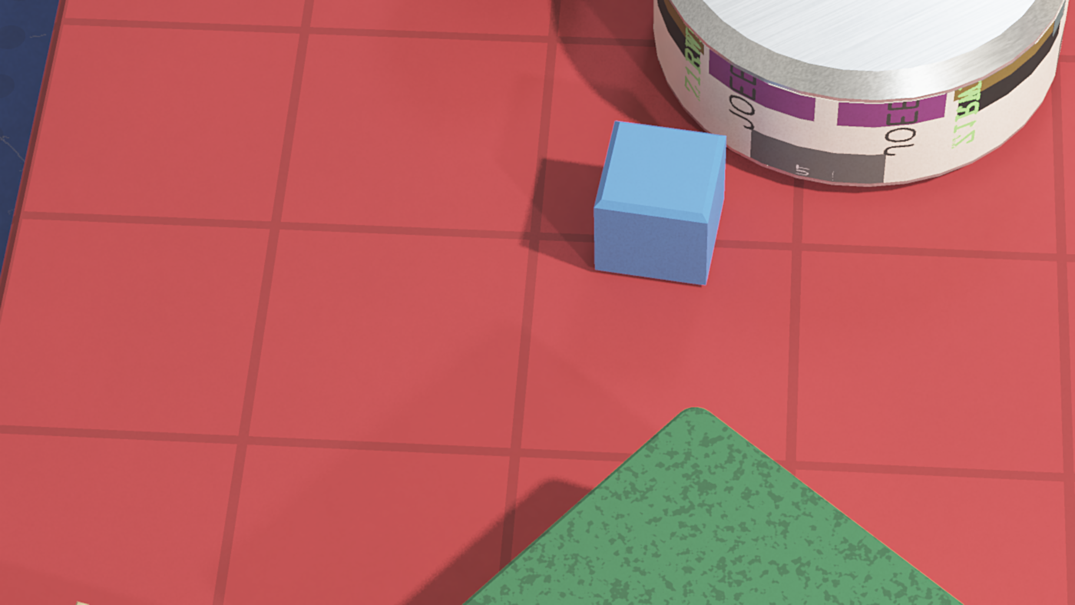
What distance is point x=835, y=20 from the camera at?
0.639 m
Tell me if the cube @ x=659, y=203 is nearer to the camera than 0.28 m. Yes or no?
No
what depth is point x=573, y=603 at
0.557 m
Estimate the camera's range to point x=716, y=546.
0.563 m
Point x=650, y=170 is how far from the camera?
0.633 m
Less than 0.85 m from the camera: is that where point x=478, y=232 is? Yes or no?
Yes
